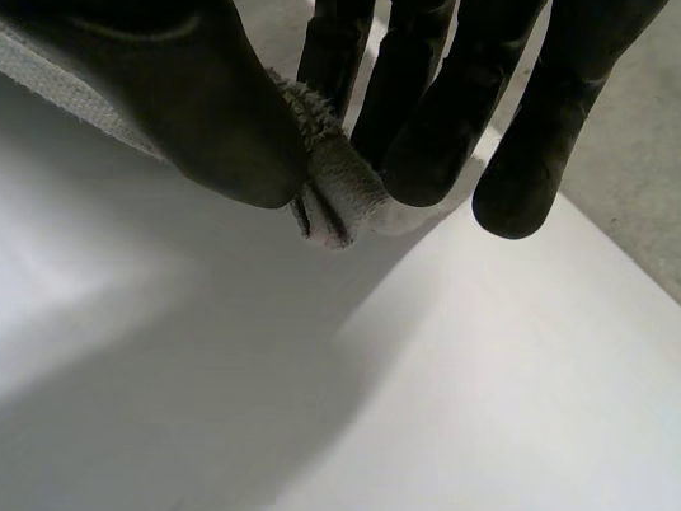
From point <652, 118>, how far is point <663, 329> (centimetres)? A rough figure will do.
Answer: Around 22 centimetres.
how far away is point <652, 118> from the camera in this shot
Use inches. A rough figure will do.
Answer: 20 inches, roughly.
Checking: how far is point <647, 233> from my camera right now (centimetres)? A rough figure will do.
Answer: The depth is 55 centimetres.
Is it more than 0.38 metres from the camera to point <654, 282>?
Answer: yes
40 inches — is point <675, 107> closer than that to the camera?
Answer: yes
